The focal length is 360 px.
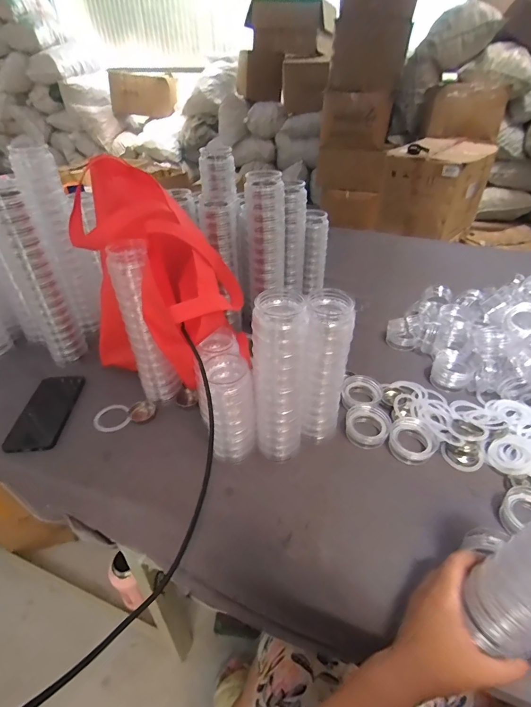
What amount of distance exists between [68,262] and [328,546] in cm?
69.8

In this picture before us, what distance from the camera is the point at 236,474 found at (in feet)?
1.773

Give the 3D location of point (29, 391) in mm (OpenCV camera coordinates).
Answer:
(-437, 70, 674)

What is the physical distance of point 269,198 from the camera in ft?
1.980

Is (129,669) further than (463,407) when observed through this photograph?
Yes

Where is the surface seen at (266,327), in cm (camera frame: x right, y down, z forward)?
(0.1, -2.9, 41.6)

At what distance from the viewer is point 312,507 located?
1.636 feet

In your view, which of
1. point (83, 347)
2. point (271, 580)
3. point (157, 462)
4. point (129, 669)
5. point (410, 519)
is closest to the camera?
point (271, 580)

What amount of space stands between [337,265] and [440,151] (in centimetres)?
128.6

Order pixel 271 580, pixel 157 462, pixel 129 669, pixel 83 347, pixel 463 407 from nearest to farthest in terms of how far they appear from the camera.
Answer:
pixel 271 580, pixel 157 462, pixel 463 407, pixel 83 347, pixel 129 669

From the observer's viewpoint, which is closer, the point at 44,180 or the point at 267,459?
the point at 267,459

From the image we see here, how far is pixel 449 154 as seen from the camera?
2108mm

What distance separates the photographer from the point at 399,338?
76.3 centimetres

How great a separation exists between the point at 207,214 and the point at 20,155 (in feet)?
1.053

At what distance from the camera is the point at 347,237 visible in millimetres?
1384

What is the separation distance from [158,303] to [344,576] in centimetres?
39.8

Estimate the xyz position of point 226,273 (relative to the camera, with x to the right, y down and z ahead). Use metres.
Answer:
(-0.058, -0.119, 0.544)

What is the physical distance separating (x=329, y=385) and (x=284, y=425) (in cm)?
8.6

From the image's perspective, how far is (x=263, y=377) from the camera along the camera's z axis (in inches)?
18.27

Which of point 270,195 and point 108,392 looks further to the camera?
point 108,392

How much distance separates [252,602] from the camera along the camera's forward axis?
1.481ft

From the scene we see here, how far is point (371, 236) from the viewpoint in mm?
1329

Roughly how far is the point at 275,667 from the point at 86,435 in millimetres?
430
